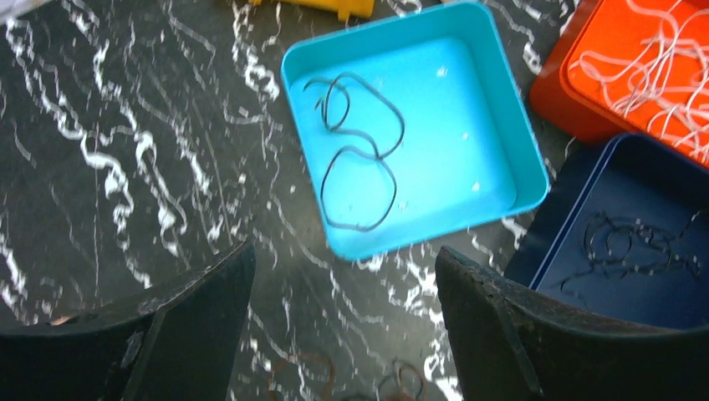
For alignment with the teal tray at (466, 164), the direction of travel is right.
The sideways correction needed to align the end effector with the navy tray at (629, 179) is 0.27 meters right.
